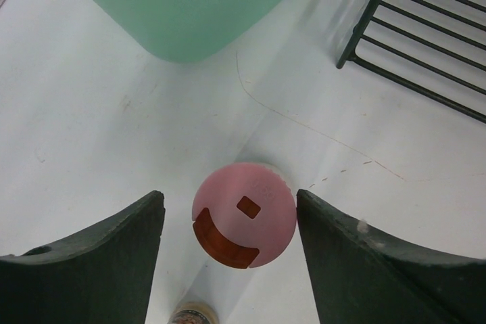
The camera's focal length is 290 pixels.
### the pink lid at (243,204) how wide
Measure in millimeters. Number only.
45

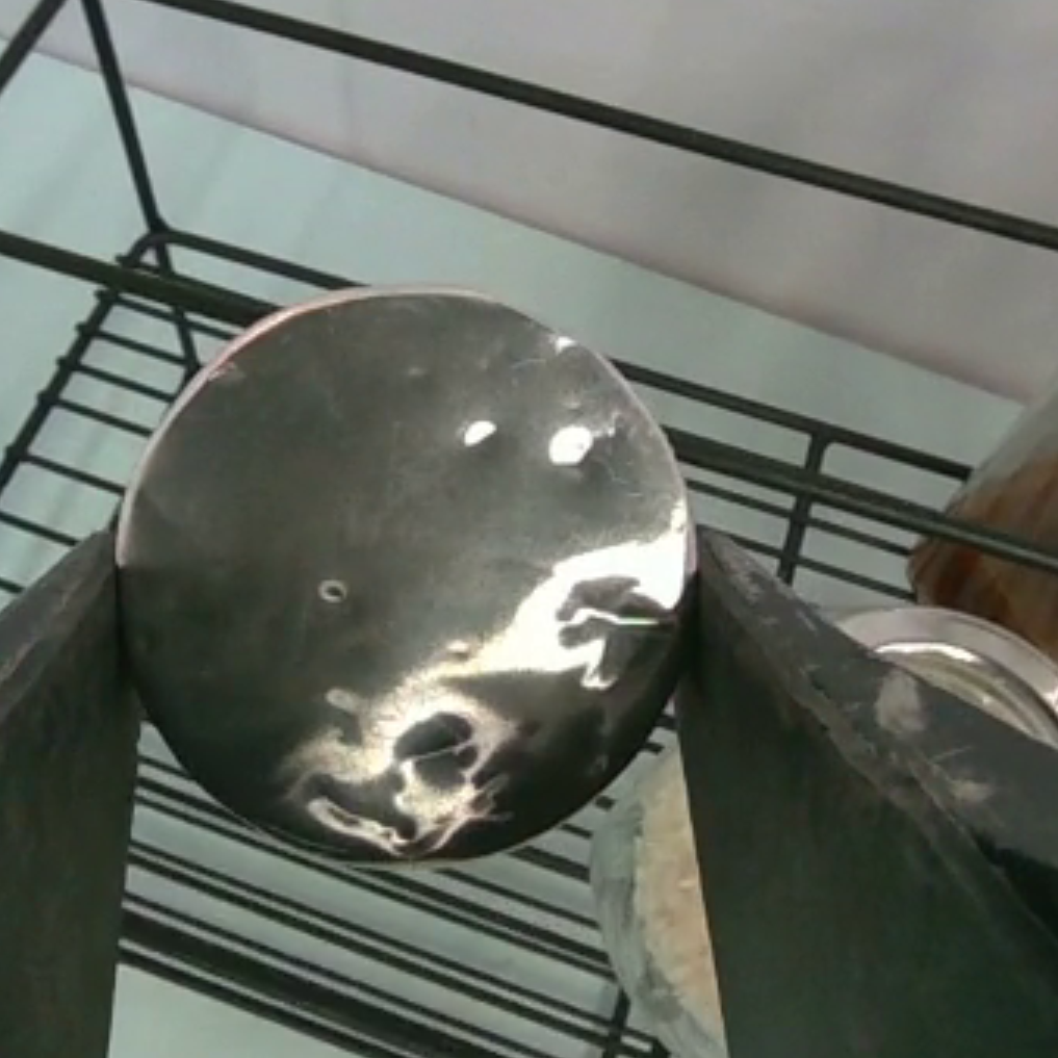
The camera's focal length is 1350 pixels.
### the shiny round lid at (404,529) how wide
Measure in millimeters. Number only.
54

